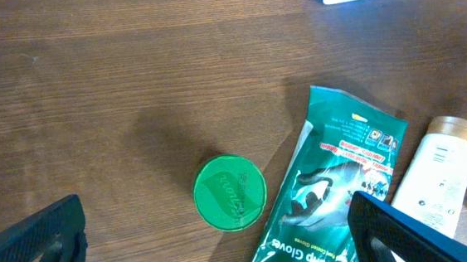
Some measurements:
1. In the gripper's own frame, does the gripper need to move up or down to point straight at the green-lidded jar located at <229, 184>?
down
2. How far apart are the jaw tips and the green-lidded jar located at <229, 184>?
15.2cm
